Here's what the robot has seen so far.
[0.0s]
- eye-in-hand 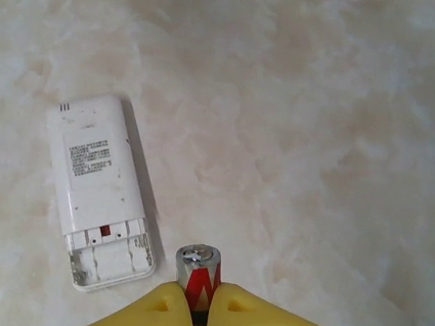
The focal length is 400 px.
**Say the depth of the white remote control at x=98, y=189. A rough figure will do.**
26cm

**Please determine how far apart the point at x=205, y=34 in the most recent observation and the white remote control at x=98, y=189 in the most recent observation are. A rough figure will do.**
16cm

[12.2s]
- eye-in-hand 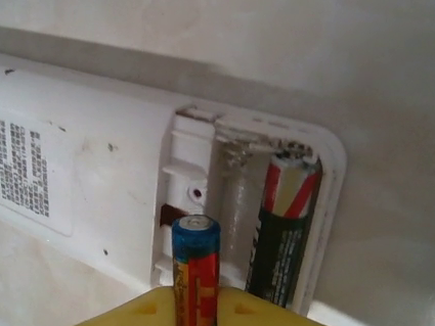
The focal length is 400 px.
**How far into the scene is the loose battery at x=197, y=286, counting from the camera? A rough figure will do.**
8cm

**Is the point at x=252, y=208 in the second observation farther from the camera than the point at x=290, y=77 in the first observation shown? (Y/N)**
N

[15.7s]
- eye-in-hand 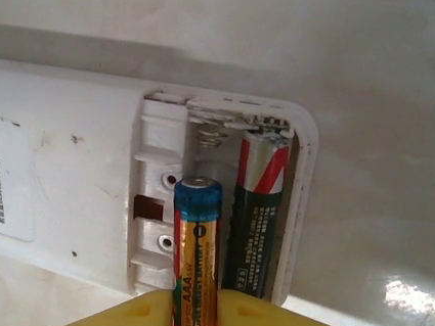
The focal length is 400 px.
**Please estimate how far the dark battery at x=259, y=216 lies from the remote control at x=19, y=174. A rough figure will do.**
6cm

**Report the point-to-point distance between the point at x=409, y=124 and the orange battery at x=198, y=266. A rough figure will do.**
5cm

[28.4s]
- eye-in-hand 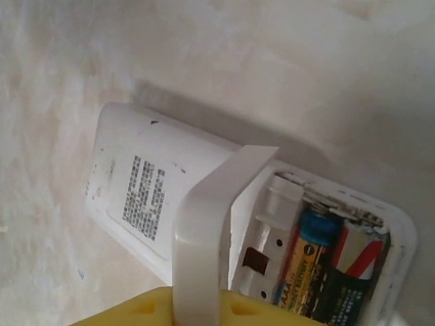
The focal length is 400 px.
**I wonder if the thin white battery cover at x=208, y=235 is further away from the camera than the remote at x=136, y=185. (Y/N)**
N

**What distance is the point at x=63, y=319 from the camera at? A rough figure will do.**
22cm

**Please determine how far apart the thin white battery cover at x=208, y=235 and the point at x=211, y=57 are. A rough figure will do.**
9cm

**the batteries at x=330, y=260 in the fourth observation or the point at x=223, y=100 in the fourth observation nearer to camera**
the batteries at x=330, y=260 in the fourth observation

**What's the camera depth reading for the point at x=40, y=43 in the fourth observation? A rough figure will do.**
26cm

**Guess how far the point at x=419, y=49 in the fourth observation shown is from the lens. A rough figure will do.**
10cm

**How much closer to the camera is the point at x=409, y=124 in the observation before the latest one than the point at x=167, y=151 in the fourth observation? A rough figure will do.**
5cm

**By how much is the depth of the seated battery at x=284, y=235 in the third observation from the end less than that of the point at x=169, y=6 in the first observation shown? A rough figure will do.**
25cm

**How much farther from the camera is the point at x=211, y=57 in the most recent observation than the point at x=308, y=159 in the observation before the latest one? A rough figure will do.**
6cm

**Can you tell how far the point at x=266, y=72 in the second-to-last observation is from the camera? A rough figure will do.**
9cm

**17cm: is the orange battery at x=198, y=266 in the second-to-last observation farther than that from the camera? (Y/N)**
N

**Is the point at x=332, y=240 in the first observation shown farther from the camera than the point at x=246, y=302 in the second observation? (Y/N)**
Y

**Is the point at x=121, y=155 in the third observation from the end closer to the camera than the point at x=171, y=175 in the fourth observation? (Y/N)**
Y

